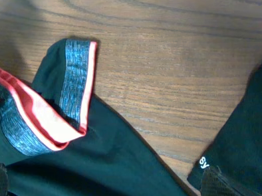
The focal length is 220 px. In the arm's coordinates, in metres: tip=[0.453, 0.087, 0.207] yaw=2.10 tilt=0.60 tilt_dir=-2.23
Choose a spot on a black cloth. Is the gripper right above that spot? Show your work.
Black cloth: pixel (113, 177)
Where the gripper would land: (143, 146)
Error right in the image ≈ -0.043 m
Error up in the image ≈ -0.044 m
Image right, in the arm's axes = (cos(yaw), sin(yaw)) = (cos(2.10), sin(2.10)) = (-0.505, 0.863)
Image up, in the arm's axes = (-sin(yaw), cos(yaw)) = (-0.863, -0.505)
Move = error right * image right + error up * image up = -0.043 * (-0.505, 0.863) + (-0.044) * (-0.863, -0.505) = (0.060, -0.015) m
Goal = tip + move = (0.453, 0.087) + (0.060, -0.015) = (0.513, 0.072) m
Length of the move = sqrt(0.060^2 + (-0.015)^2) = 0.062 m
Lined up (within 0.02 m)? 0.062 >= 0.02, so no
